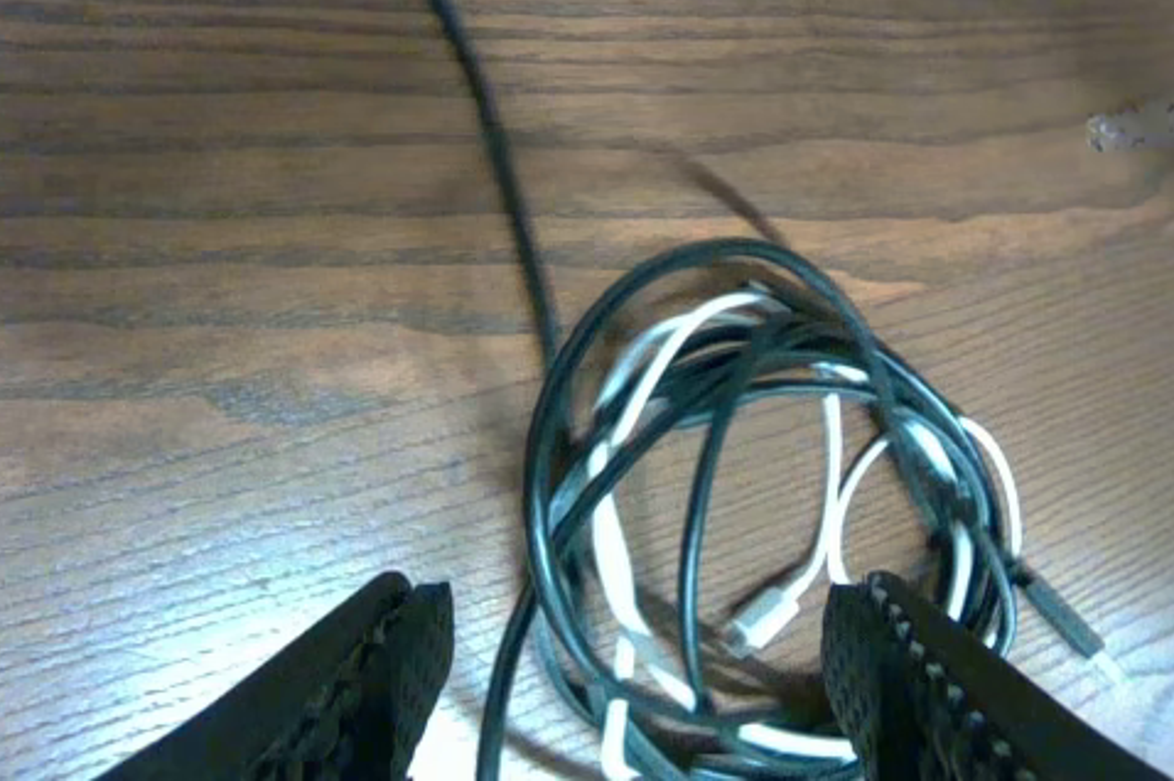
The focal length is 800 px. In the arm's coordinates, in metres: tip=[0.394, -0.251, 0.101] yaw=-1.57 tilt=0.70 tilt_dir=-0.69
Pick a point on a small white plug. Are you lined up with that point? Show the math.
Small white plug: pixel (767, 612)
Where the gripper would land if lowered vertically: (421, 505)
Error right in the image ≈ 0.101 m
Error up in the image ≈ -0.037 m
Image right, in the arm's axes = (cos(yaw), sin(yaw)) = (cos(-1.57), sin(-1.57)) = (0.001, -1.000)
Image up, in the arm's axes = (-sin(yaw), cos(yaw)) = (1.000, 0.001)
Move = error right · image right + error up · image up = 0.101 · (0.001, -1.000) + (-0.037) · (1.000, 0.001) = (-0.037, -0.101) m
New position = tip + move = (0.394, -0.251) + (-0.037, -0.101) = (0.357, -0.352) m
Length of the move = √((-0.037)² + (-0.101)²) = 0.108 m
Lined up (within 0.02 m)? 0.108 ≥ 0.02, so no
